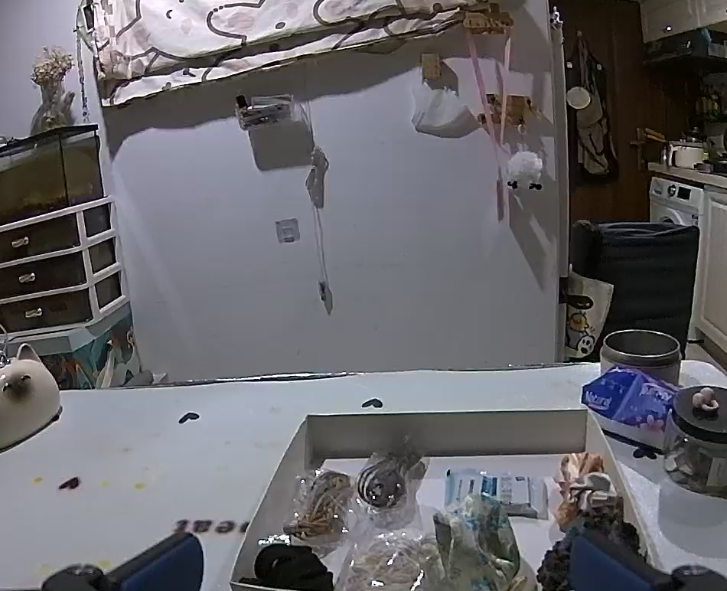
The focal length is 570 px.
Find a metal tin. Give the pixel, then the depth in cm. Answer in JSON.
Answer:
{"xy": [639, 354], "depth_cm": 73.0}

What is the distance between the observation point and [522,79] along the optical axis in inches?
49.83

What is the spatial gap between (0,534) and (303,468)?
1.238ft

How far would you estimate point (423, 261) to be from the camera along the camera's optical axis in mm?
1423

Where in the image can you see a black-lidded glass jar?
(709,438)

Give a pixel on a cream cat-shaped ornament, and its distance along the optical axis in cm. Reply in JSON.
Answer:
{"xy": [4, 404], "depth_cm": 71.7}

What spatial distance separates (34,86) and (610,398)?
160.8cm

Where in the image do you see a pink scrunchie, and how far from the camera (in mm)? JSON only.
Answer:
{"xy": [586, 484], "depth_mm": 467}

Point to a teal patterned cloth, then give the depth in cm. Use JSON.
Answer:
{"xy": [475, 538], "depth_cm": 38.9}

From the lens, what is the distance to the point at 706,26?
2.288 m

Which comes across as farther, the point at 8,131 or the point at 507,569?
the point at 8,131

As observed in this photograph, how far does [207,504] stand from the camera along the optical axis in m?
0.567

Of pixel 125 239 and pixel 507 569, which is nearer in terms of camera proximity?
pixel 507 569

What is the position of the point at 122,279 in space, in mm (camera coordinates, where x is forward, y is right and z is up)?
(1480, -665, 62)

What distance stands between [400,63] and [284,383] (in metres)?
0.845

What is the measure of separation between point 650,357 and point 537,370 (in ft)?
0.600

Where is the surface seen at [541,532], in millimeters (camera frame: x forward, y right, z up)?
(468, 163, -212)

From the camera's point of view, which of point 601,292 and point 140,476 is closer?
point 140,476

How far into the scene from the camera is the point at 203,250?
1.468 metres

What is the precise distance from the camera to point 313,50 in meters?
1.261

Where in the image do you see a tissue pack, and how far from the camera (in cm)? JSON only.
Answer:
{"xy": [631, 401], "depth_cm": 59.5}

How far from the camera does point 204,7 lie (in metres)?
1.254

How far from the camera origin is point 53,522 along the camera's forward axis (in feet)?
1.783
